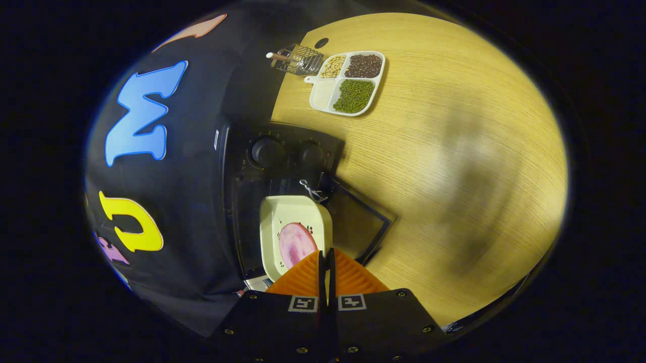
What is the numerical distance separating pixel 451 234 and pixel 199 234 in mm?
689

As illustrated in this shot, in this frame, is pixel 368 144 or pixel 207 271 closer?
pixel 368 144

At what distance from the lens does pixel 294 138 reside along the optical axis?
0.655 feet

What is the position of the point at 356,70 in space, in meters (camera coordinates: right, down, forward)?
(0.057, -0.226, 0.211)

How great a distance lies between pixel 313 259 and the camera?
0.12 metres

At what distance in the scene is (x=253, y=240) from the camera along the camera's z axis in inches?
9.78

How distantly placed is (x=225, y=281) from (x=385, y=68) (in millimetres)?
990

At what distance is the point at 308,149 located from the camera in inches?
8.29

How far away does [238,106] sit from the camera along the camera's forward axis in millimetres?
363

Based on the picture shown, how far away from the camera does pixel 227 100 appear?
0.33 m

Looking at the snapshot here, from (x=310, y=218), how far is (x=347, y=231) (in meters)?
0.11

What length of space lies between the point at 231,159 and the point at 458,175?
26.8cm

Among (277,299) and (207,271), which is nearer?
(277,299)

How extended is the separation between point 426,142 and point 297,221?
0.647 feet

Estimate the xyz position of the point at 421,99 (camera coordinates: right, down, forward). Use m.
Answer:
(0.133, -0.133, 0.161)

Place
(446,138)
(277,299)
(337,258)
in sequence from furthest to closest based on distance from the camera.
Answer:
(446,138)
(337,258)
(277,299)

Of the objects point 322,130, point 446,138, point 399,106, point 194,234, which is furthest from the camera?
point 194,234

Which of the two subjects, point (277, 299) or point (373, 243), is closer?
point (277, 299)

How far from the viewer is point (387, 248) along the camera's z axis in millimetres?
235

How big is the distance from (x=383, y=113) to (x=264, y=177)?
0.662 ft

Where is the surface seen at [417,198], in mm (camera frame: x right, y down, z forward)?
(128, 21, 193)

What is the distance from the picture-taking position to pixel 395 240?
0.22 metres

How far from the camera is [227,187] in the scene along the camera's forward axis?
172 mm
